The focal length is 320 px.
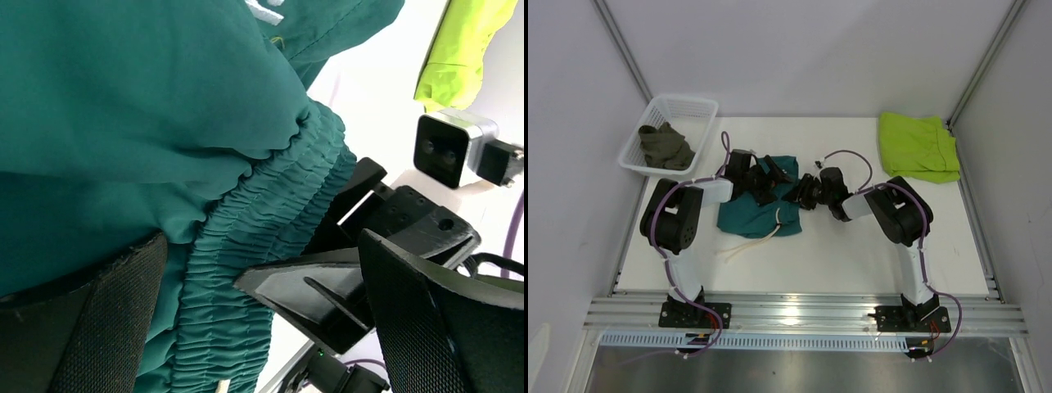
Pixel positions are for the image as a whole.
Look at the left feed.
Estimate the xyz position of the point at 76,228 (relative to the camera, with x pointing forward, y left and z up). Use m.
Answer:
(0.097, 0.058, -0.008)

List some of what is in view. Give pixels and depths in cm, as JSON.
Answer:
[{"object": "gathered waistband", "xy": [220, 282], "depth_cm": 14.9}]

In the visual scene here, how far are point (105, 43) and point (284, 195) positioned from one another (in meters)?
0.089

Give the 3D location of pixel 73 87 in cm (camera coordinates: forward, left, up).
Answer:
(7.4, 4.6, 2.7)

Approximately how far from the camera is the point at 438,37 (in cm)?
37.5

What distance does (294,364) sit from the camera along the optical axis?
0.518 m

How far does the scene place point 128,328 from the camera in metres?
0.108

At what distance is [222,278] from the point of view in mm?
149

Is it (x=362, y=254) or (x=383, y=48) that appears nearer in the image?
(x=362, y=254)

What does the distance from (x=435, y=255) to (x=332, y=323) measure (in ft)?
0.217

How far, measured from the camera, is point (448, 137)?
202mm

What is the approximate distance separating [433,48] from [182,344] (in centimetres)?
42.4

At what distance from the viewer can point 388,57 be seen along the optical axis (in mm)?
296

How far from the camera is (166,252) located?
0.133 m

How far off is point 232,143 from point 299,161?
35 mm

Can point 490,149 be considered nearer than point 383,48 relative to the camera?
Yes

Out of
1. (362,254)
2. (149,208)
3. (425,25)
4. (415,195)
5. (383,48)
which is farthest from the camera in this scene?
(425,25)

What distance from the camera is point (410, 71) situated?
0.360m
